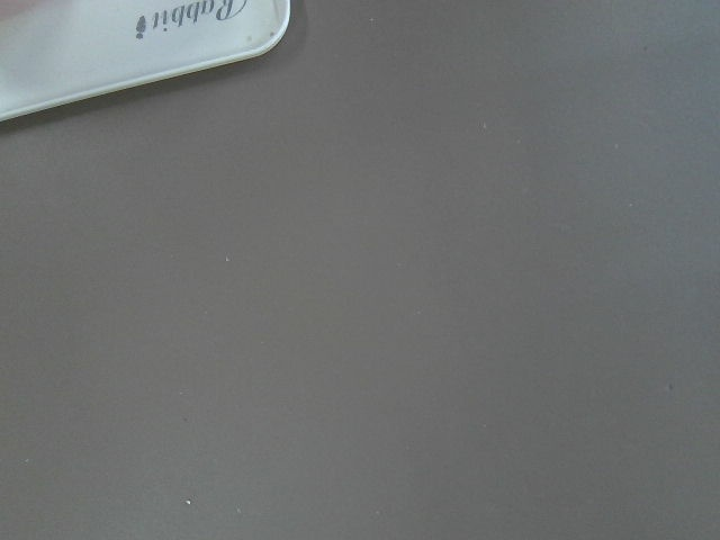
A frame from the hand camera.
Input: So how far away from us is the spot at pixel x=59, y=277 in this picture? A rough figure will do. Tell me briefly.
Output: Close to 38cm.
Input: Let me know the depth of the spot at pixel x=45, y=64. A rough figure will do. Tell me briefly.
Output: 38cm or so.
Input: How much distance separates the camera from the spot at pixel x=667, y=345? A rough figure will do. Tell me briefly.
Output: Estimated at 37cm.
